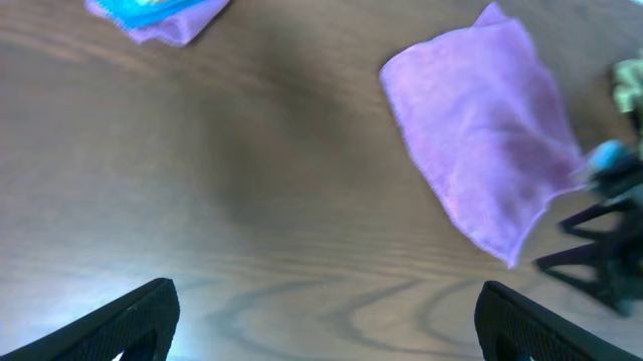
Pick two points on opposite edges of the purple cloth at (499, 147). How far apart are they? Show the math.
Physical span: about 27.9 cm
Edge pixels: (437, 38), (539, 217)
Span in the image = sqrt((539 - 437)^2 + (217 - 38)^2) = 206 px
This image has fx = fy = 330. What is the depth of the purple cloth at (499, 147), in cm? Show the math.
Depth = focal length * physical span / span in the image = 330 * 27.9 / 206 = 44.7 cm
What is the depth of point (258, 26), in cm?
34.1
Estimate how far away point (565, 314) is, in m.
0.430
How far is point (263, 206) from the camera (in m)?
0.313
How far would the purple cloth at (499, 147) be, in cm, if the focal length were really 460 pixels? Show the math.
Depth = focal length * physical span / span in the image = 460 * 27.9 / 206 = 62.3 cm
